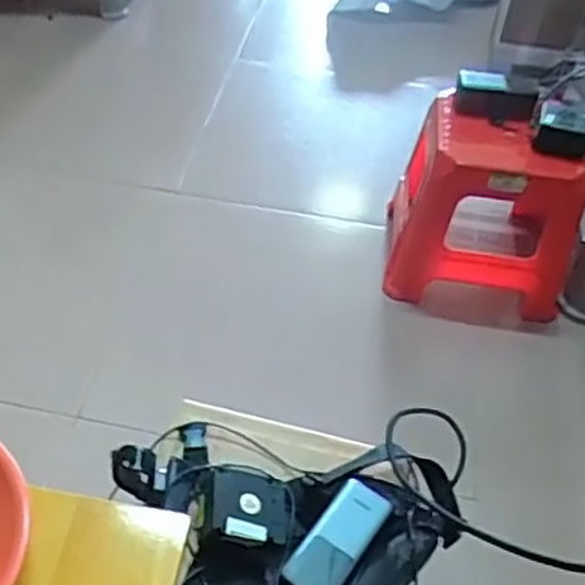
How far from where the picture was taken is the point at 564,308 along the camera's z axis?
1.657 m

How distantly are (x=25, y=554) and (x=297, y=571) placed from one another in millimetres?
336

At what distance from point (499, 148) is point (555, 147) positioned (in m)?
0.120

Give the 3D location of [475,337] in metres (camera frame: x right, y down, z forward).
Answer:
(0.328, 0.085, 1.462)

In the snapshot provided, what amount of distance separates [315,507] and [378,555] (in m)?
0.088

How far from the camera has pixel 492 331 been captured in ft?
4.941

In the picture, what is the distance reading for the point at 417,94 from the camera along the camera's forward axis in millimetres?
2097

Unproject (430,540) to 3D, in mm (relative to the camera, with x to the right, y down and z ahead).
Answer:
(141, 256, 811)

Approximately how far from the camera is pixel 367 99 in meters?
2.071

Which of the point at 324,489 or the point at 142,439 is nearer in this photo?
the point at 324,489

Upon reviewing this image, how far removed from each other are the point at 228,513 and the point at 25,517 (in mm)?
309

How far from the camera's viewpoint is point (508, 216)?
183.3 cm

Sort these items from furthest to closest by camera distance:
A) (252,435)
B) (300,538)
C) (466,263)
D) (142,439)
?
1. (466,263)
2. (142,439)
3. (252,435)
4. (300,538)

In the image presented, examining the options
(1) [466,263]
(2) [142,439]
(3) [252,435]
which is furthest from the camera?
(1) [466,263]

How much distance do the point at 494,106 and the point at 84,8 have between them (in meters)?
1.192

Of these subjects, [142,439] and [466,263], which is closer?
[142,439]

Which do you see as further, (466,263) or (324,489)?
(466,263)

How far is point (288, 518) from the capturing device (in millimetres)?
793

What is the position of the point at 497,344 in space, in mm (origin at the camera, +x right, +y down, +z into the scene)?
(366, 96, 1462)

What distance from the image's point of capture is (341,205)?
2564 mm

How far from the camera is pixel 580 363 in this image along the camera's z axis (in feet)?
4.824

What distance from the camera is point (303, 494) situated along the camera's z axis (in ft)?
2.724

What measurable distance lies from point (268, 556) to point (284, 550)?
1.8 centimetres
